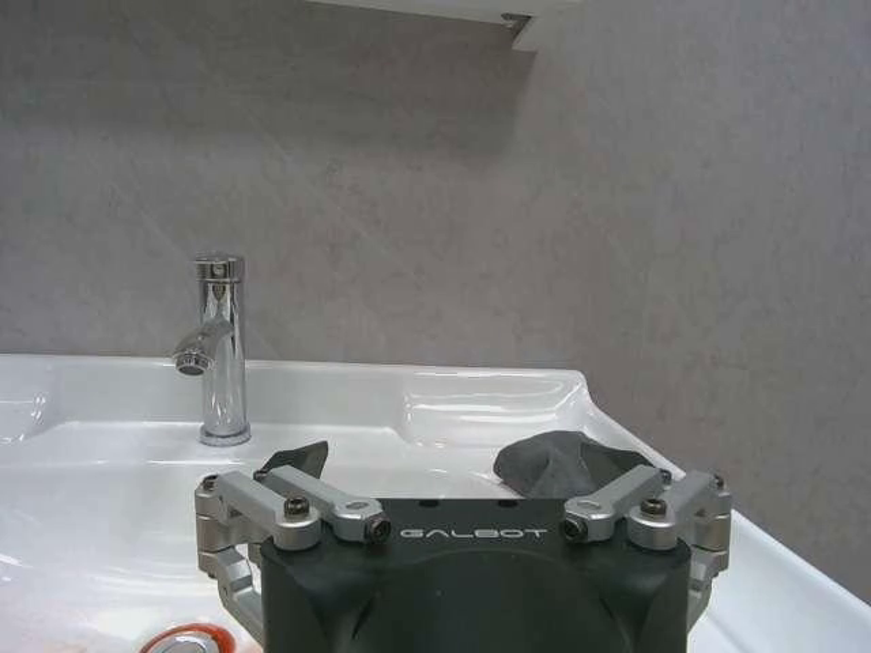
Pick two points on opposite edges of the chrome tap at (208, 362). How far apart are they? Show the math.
True size ≈ 19.2 cm
Edges: (205, 255), (212, 445)
Apparent size = sqrt((212 - 205)^2 + (445 - 255)^2) = 190 px
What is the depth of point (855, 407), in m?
0.739
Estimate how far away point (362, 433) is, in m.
0.590
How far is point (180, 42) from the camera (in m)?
0.539
